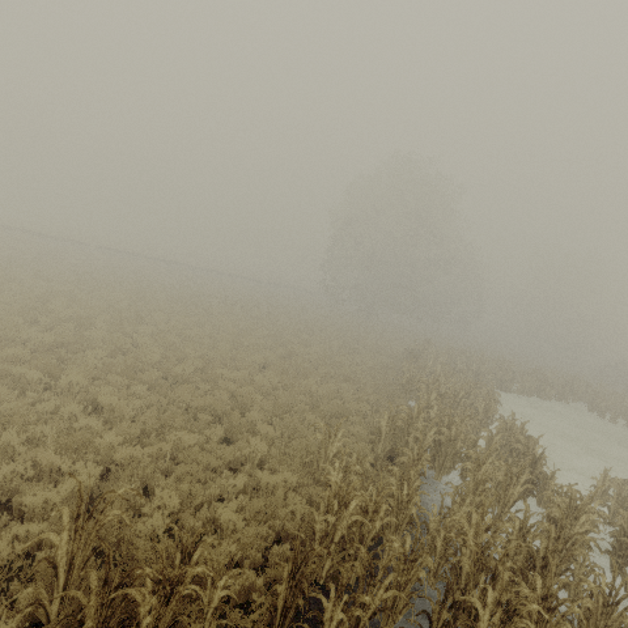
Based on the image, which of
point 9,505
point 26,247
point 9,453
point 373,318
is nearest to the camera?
point 9,505

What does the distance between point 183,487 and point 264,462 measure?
2.85 meters

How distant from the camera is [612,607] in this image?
6092 millimetres

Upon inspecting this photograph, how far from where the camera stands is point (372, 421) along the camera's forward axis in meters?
14.3

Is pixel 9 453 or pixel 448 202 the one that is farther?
pixel 448 202

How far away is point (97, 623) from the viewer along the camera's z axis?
182 inches

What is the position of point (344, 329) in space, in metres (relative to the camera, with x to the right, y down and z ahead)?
(2.61, 1.21, 33.74)

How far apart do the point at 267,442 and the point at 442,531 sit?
513 cm

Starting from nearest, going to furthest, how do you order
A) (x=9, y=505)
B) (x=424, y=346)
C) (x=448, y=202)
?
1. (x=9, y=505)
2. (x=424, y=346)
3. (x=448, y=202)

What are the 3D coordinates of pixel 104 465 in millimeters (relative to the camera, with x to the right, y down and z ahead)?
(-4127, 3000, 8818)

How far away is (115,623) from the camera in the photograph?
4673 millimetres

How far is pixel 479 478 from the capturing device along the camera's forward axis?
31.9 ft

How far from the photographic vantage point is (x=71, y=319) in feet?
57.1

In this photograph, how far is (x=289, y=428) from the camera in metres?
12.0

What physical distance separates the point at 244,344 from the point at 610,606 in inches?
661

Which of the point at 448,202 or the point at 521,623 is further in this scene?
the point at 448,202

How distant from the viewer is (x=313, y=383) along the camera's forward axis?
15839 millimetres

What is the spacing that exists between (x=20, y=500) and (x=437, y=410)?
11.3 metres

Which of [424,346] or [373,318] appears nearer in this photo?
[424,346]

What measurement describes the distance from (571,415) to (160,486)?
2881 cm

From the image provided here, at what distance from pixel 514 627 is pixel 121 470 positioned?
22.1ft
